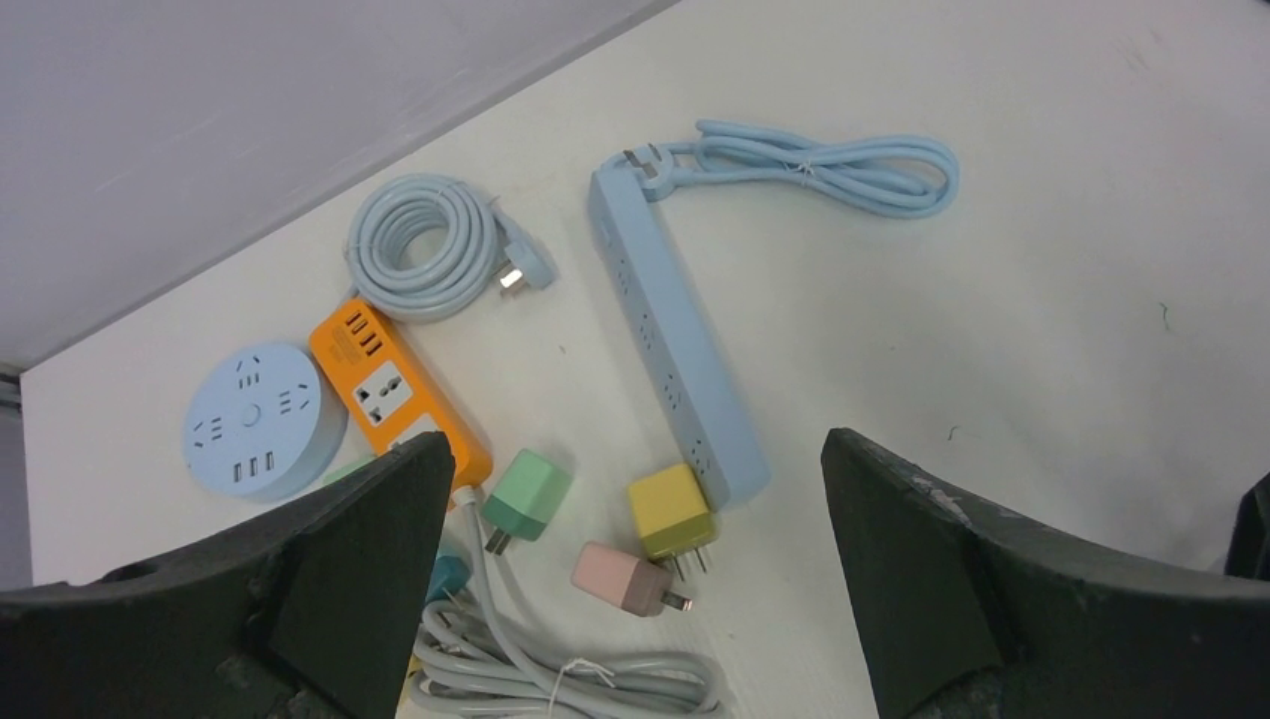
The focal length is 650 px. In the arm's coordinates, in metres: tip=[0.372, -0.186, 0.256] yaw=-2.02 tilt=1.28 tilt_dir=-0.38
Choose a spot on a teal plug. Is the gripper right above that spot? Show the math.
Teal plug: at (526, 498)
Spot straight below the gripper: (741, 552)
Gap right in the image ≈ -0.114 m
Gap up in the image ≈ 0.028 m
Image right, in the arm's axes = (cos(yaw), sin(yaw)) = (cos(-2.02), sin(-2.02)) = (-0.434, -0.901)
Image up, in the arm's axes = (-sin(yaw), cos(yaw)) = (0.901, -0.434)
Move = gap right * image right + gap up * image up = -0.114 * (-0.434, -0.901) + 0.028 * (0.901, -0.434) = (0.075, 0.091) m
Target = tip + move = (0.372, -0.186) + (0.075, 0.091) = (0.447, -0.095) m
Distance to move = sqrt(0.075^2 + 0.091^2) = 0.118 m
Lined up (within 0.02 m)? 0.118 >= 0.02, so no
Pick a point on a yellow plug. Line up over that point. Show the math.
Yellow plug: at (676, 528)
Spot straight below the gripper: (741, 552)
Gap right in the image ≈ -0.031 m
Gap up in the image ≈ 0.011 m
Image right, in the arm's axes = (cos(yaw), sin(yaw)) = (cos(-2.02), sin(-2.02)) = (-0.434, -0.901)
Image up, in the arm's axes = (-sin(yaw), cos(yaw)) = (0.901, -0.434)
Move = gap right * image right + gap up * image up = -0.031 * (-0.434, -0.901) + 0.011 * (0.901, -0.434) = (0.023, 0.023) m
Target = tip + move = (0.372, -0.186) + (0.023, 0.023) = (0.395, -0.163) m
Distance to move = sqrt(0.023^2 + 0.023^2) = 0.033 m
Already lined up (within 0.02 m)? 0.033 >= 0.02, so no
